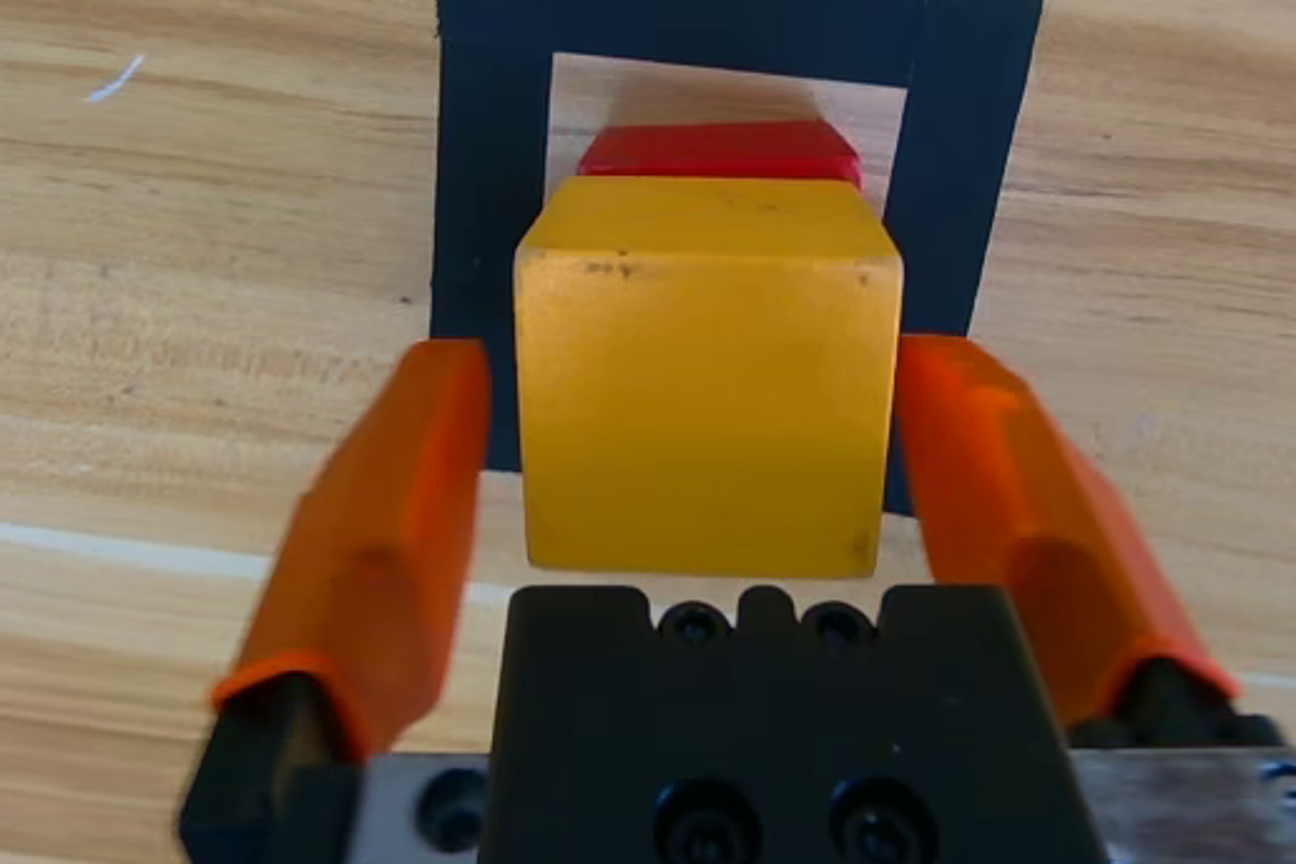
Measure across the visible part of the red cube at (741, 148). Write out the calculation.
Real size ≈ 4.2 cm
Edge pixels: (597, 143), (853, 152)
Size in the image = √((853 - 597)² + (152 - 143)²) = 256 px
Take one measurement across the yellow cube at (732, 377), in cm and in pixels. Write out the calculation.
Real size ≈ 3.9 cm
Edge pixels: (518, 372), (892, 381)
Size in the image = √((892 - 518)² + (381 - 372)²) = 374 px
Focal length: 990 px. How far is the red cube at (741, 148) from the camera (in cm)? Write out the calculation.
Depth = focal length · real size / size in the image = 990 · 4.2 / 256 = 16.2 cm
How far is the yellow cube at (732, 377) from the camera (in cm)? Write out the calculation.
Depth = focal length · real size / size in the image = 990 · 3.9 / 374 = 10.3 cm
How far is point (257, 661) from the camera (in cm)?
8.9
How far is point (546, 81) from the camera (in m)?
0.174
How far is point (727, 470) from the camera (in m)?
0.106
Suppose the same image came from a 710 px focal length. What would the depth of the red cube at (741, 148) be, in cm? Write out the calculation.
Depth = focal length · real size / size in the image = 710 · 4.2 / 256 = 11.6 cm
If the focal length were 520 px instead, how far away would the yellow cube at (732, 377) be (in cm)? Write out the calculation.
Depth = focal length · real size / size in the image = 520 · 3.9 / 374 = 5.4 cm
